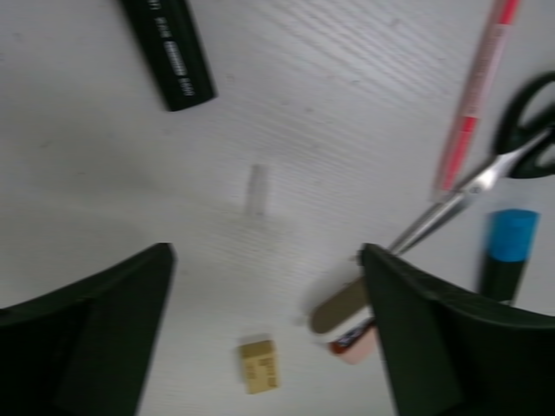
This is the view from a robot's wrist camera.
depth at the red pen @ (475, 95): 19 centimetres.
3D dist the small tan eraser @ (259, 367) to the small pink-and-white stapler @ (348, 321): 7 centimetres.
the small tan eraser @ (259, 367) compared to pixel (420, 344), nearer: Pixel (420, 344).
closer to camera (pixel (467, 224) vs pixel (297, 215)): Pixel (297, 215).
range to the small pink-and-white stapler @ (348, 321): 20 centimetres.
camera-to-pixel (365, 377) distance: 26 centimetres.
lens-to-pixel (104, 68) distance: 15 centimetres.
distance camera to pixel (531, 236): 22 centimetres.
